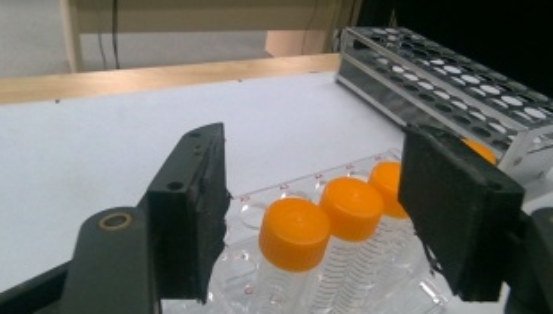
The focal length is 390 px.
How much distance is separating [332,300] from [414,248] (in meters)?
0.046

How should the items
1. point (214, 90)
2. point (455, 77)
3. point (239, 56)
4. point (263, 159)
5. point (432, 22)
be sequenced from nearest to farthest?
point (263, 159) < point (455, 77) < point (214, 90) < point (432, 22) < point (239, 56)

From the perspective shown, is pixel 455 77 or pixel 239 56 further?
pixel 239 56

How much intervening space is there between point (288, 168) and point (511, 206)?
0.273m

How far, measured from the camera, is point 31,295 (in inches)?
2.59

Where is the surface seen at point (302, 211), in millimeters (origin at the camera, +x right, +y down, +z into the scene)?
(8, 17, 120)

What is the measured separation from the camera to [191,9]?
5.114 ft

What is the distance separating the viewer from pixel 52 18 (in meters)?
2.464

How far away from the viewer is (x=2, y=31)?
217.4 centimetres

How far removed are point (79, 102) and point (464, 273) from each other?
385 millimetres

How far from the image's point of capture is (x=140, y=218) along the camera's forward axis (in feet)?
0.238

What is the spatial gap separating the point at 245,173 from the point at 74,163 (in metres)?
0.136

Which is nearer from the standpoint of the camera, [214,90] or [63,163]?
[63,163]

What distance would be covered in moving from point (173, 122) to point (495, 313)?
0.991ft

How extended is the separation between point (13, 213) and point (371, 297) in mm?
232

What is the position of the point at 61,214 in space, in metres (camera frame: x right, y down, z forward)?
(-0.145, 0.039, 0.259)

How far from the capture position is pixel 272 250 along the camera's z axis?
115 millimetres

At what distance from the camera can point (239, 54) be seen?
2433mm

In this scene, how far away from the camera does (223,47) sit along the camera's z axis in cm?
250.6

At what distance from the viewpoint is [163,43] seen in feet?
7.875

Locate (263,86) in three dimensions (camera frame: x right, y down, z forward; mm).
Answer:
(-16, -86, 469)

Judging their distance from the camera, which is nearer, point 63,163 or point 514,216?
point 514,216

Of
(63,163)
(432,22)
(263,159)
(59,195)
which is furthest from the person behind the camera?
(432,22)
